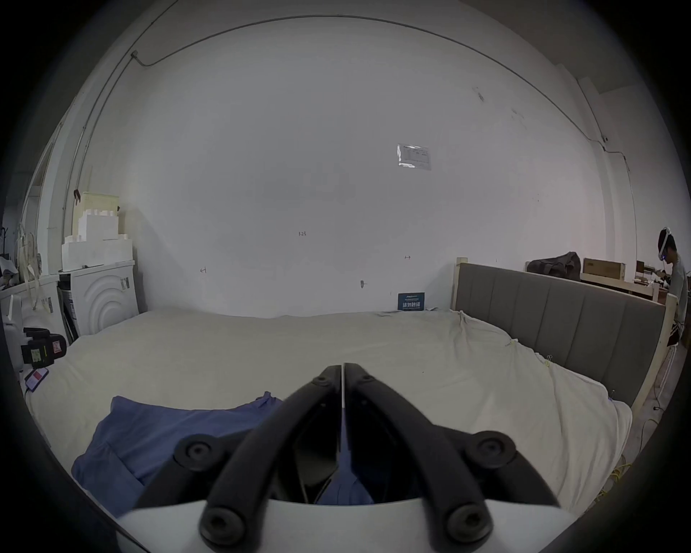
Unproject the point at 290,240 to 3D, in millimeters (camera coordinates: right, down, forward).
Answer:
(-306, -205, 1106)

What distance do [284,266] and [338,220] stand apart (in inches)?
15.71

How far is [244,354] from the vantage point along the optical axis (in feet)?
2.128

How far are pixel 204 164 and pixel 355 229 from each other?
1071 mm

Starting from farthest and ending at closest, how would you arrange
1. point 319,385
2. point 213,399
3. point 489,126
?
point 489,126, point 213,399, point 319,385

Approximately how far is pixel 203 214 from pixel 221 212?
0.130 meters

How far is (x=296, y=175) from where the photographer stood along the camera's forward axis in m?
1.055

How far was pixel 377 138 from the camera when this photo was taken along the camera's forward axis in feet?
3.478

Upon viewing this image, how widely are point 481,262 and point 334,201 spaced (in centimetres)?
107.3

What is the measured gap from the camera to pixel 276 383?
1.676 ft

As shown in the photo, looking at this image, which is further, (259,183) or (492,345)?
(259,183)

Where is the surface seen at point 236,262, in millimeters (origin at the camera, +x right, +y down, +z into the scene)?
(-643, -83, 1091)

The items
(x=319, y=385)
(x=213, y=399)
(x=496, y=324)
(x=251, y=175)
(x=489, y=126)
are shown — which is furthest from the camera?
(x=489, y=126)

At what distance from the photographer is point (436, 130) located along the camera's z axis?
1.079 meters

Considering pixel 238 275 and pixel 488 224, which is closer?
pixel 238 275

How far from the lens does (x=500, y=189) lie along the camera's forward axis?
1.178m

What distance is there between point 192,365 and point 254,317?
2.056 feet

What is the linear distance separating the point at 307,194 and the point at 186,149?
98.0 centimetres

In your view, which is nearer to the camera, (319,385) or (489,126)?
(319,385)

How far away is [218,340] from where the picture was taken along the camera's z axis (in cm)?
73.6

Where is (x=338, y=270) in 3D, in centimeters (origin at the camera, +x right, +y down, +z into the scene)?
(-3.9, -3.7, 115.5)

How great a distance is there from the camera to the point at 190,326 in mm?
836

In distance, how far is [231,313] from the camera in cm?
112.6
